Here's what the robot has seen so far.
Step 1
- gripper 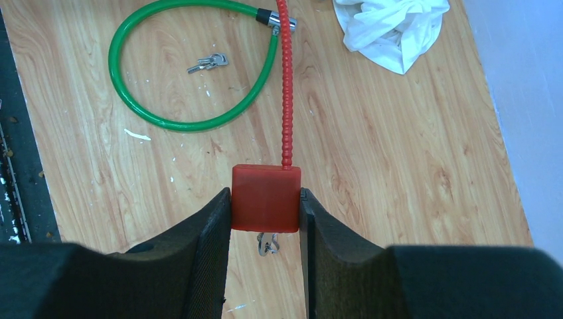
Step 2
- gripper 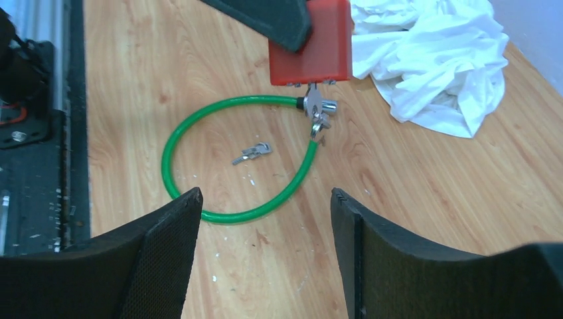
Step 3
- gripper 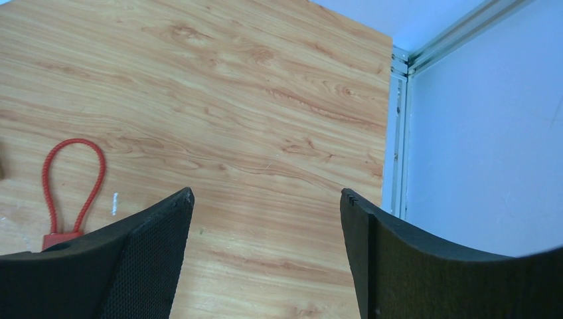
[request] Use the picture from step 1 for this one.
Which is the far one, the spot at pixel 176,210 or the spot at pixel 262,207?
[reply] The spot at pixel 176,210
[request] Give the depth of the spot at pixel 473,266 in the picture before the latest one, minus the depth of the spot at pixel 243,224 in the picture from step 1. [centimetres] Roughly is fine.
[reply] -9 cm
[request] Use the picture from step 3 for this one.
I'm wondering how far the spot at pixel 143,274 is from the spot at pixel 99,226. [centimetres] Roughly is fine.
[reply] 29 cm
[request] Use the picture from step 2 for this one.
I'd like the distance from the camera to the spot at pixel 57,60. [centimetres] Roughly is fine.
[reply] 48 cm
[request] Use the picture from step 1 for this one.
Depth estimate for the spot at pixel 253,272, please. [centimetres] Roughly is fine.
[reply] 39 cm
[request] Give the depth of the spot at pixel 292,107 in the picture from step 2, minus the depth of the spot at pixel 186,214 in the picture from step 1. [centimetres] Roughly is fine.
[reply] 6 cm
